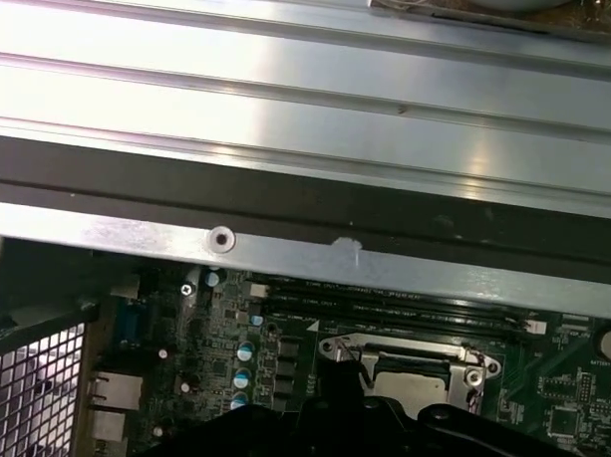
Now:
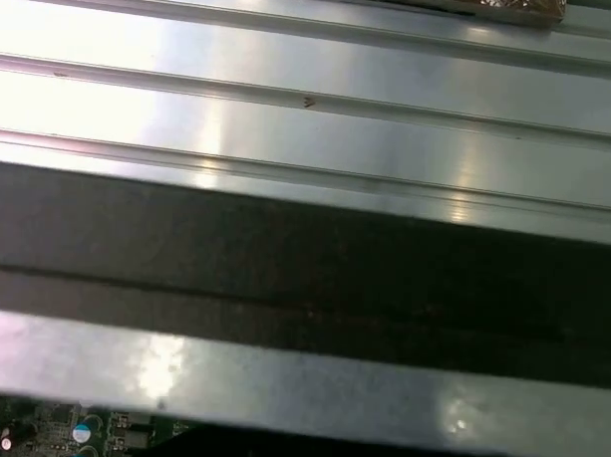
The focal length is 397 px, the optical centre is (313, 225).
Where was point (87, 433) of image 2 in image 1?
[245, 381]
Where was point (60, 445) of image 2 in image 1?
[218, 391]
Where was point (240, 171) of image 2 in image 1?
[348, 169]
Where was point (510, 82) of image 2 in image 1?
[577, 92]
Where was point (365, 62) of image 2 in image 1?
[453, 75]
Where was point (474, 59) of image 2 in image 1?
[546, 72]
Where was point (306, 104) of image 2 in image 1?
[400, 111]
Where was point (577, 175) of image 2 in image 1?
out of view
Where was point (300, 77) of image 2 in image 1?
[399, 88]
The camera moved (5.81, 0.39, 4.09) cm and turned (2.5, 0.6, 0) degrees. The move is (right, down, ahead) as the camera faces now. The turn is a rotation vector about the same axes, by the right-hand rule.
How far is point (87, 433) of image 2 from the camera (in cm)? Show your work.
Match in image 1: (245, 381)
Lens distortion: small
With the camera's turn undone = (245, 381) rotated by (-2.5, -0.6, 0) degrees = (239, 402)
Shift in x = 239 − 87 = 152 px
Pixels from centre = 239 − 313 = -74 px
Depth = (focal length × move right − pixels from centre × move ahead) / shift = (397 × 5.81 − (-74) × 4.09) / 152 = (2306.57 − (-302.66)) / 152 = 2609.23 / 152 = 17.2 cm
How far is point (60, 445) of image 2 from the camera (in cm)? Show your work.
Match in image 1: (218, 391)
Lens distortion: small
With the camera's turn undone = (218, 391) rotated by (-2.5, -0.6, 0) degrees = (212, 412)
Shift in x = 212 − 60 = 152 px
Pixels from centre = 212 − 313 = -101 px
Depth = (focal length × move right − pixels from centre × move ahead) / shift = (397 × 5.81 − (-101) × 4.09) / 152 = (2306.57 − (-413.09)) / 152 = 2719.66 / 152 = 17.9 cm
